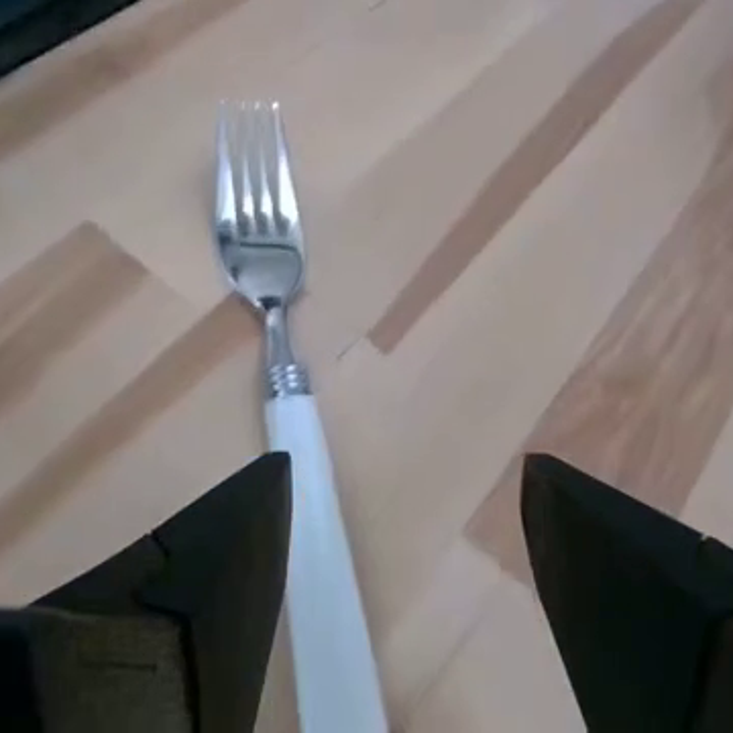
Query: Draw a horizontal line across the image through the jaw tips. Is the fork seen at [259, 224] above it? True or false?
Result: True
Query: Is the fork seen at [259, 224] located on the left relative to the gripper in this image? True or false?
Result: True
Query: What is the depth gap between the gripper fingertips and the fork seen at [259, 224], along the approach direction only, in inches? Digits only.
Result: 3.7
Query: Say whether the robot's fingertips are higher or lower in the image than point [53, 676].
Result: Higher
